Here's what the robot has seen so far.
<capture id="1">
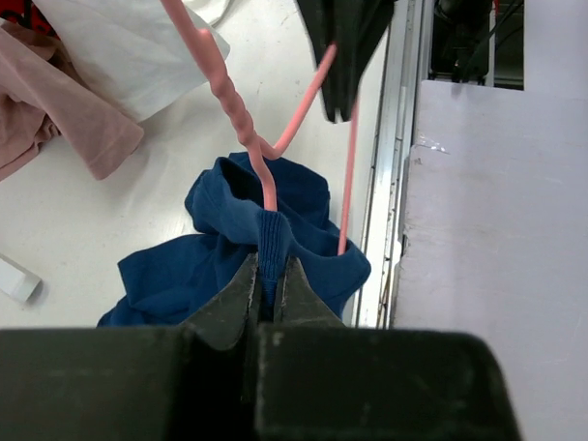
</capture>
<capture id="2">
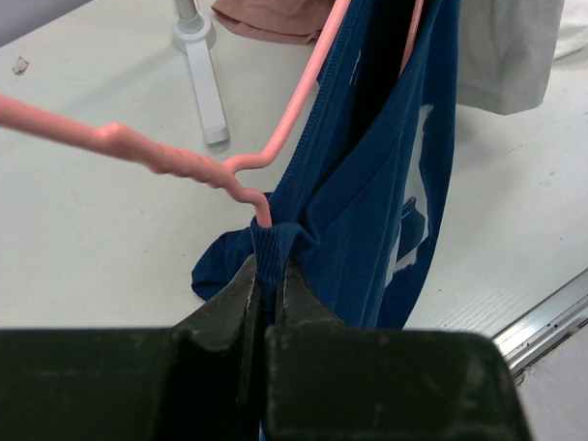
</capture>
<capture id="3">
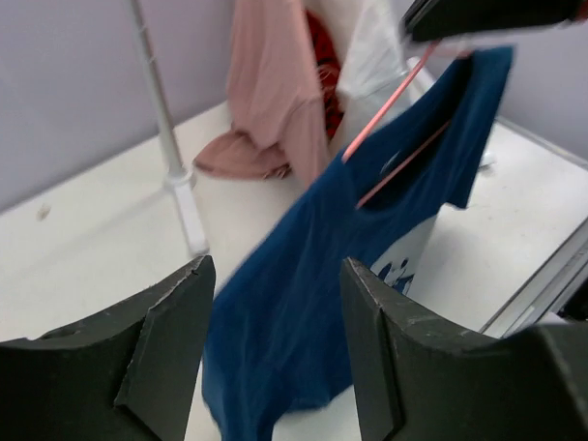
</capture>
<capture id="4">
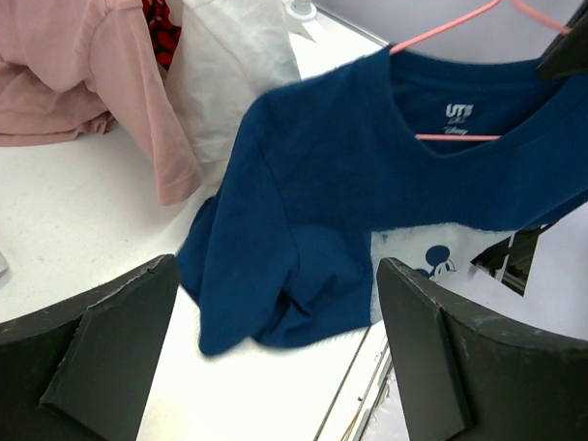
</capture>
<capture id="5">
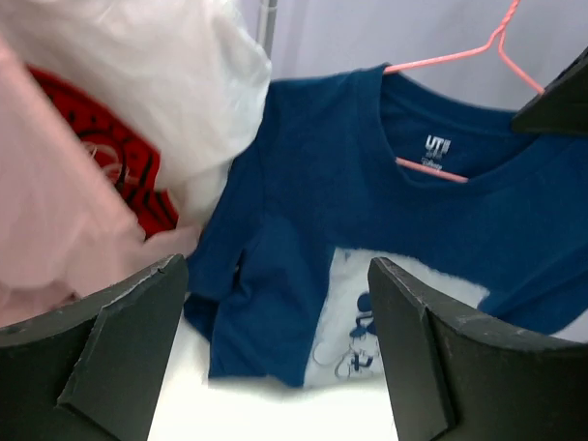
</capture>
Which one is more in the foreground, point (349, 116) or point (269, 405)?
Point (349, 116)
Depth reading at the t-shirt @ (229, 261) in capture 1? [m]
About 0.342 m
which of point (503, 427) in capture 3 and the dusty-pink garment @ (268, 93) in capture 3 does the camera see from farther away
The dusty-pink garment @ (268, 93) in capture 3
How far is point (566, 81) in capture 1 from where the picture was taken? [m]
About 0.460 m
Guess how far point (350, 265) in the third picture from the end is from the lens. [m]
About 0.134 m
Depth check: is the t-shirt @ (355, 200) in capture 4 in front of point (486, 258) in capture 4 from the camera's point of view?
Yes
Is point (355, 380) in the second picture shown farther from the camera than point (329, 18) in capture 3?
No
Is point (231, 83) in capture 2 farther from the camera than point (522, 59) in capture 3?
No
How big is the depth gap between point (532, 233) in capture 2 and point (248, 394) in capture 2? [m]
About 0.356 m
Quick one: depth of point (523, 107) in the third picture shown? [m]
About 0.807 m
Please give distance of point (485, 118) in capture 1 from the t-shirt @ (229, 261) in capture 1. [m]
About 0.345 m
